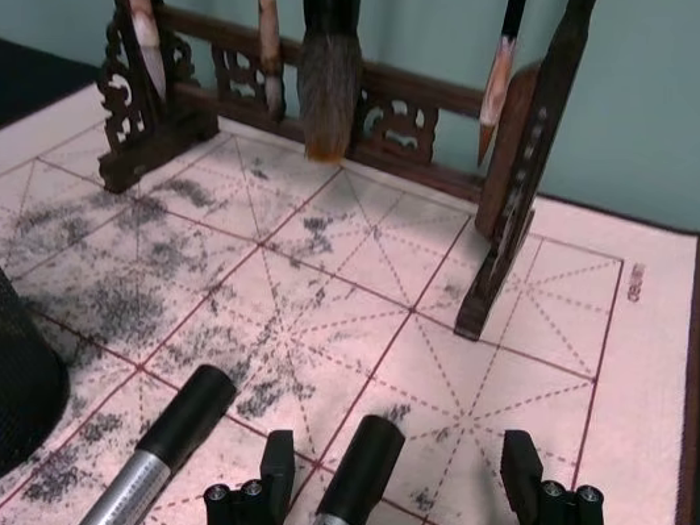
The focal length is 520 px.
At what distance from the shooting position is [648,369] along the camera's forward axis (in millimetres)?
251

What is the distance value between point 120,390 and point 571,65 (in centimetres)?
24.5

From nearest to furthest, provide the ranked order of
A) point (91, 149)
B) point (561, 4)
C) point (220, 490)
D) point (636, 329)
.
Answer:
point (220, 490) < point (636, 329) < point (561, 4) < point (91, 149)

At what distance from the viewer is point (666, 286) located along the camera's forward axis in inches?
11.57

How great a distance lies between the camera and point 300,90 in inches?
10.11

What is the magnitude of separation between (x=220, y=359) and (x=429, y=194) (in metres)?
0.187

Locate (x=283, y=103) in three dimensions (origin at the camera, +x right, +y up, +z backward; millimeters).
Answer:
(-38, 92, -305)

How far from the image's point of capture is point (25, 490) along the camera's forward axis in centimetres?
20.8

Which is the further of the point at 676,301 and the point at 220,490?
the point at 676,301

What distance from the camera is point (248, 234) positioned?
0.324 m

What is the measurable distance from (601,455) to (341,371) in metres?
0.124

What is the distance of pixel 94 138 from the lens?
40.6cm

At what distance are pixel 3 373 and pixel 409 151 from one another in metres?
0.209

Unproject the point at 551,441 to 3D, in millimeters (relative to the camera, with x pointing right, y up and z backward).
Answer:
(90, -80, -224)

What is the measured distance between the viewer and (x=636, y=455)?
0.217 m

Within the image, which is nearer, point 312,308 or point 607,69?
point 312,308

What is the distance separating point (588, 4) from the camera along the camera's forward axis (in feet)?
0.647

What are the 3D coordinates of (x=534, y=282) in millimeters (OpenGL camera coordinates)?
(109, -12, -300)

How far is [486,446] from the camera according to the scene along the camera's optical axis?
0.731 feet

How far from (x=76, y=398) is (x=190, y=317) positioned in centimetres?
6.4

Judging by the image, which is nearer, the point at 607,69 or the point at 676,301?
the point at 676,301

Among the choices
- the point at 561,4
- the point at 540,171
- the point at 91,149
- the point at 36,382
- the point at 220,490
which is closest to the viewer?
the point at 220,490

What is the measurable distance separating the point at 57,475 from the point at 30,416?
0.027 meters
